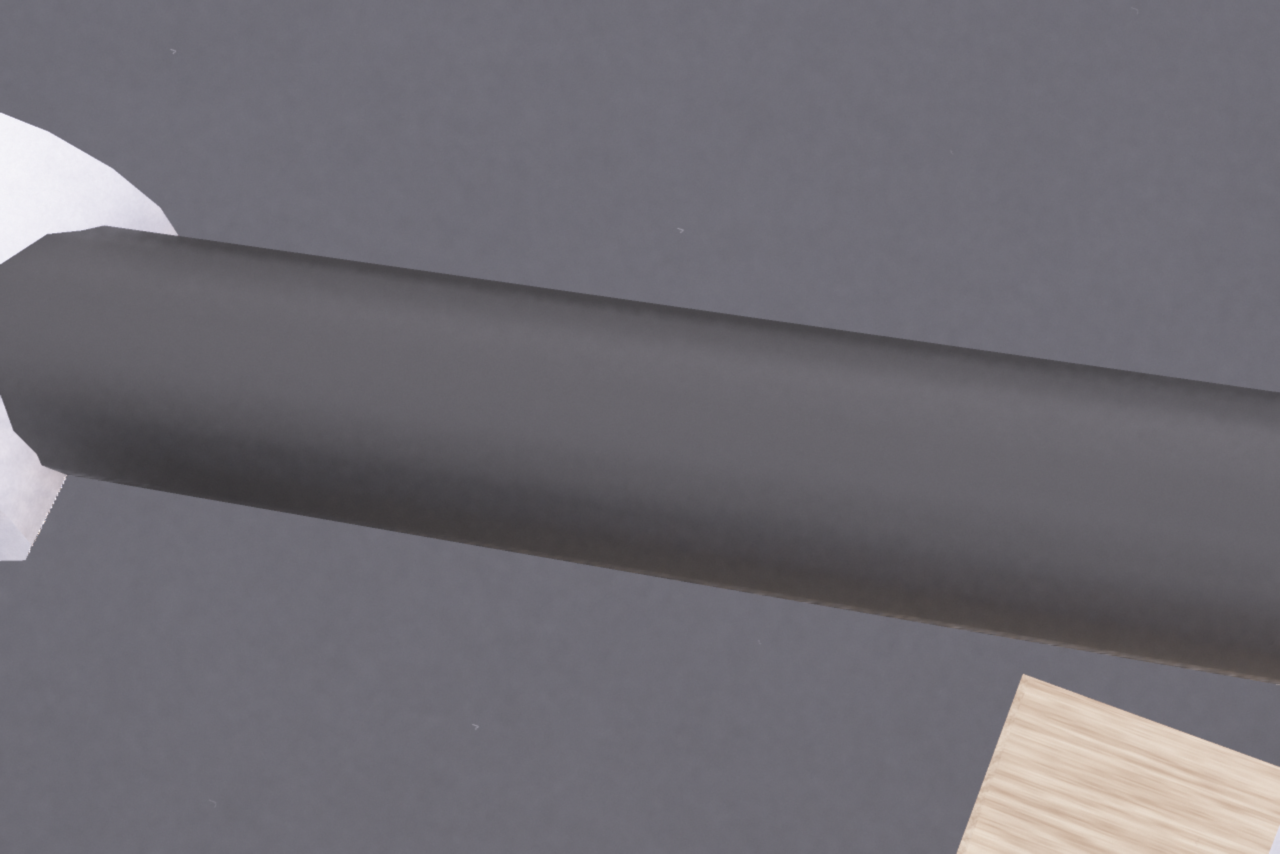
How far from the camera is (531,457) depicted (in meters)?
0.698

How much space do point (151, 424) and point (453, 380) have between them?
0.195 feet

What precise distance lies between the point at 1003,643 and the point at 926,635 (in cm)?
2.9

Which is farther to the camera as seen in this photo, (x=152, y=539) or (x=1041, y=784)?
(x=152, y=539)

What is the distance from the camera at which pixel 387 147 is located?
1715mm

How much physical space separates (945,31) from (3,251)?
40.08 inches

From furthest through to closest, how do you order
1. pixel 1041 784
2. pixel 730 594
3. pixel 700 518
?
1. pixel 730 594
2. pixel 1041 784
3. pixel 700 518

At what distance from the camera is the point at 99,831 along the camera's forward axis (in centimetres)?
162.0

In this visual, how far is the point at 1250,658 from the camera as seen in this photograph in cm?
65.4

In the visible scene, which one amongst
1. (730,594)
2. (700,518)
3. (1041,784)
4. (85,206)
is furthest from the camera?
(730,594)

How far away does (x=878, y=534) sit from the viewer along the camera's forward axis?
67.2cm

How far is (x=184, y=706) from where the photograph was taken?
1.637 m

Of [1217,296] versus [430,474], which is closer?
[430,474]

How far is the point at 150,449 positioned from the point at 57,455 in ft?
0.075

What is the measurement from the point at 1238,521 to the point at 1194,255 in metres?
1.064

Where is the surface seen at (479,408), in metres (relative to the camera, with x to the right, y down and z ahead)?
(-0.026, -0.003, 0.701)

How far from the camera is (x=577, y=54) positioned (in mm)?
1729

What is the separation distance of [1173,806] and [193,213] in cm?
79.8

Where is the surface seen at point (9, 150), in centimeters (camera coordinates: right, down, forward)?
(-11.0, -4.8, 75.4)

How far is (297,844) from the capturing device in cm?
161.8

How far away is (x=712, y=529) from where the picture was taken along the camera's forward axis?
27.03 inches

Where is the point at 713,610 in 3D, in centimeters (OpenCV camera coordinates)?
(2.8, 7.0, 164.9)

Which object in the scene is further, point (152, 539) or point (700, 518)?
point (152, 539)
